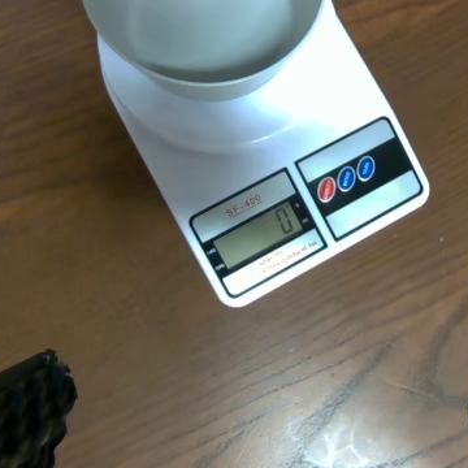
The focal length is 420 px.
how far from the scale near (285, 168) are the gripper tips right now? 18.0 centimetres.
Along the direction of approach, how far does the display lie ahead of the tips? 16.3 centimetres.
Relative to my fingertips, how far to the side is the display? Right 0.1 centimetres.
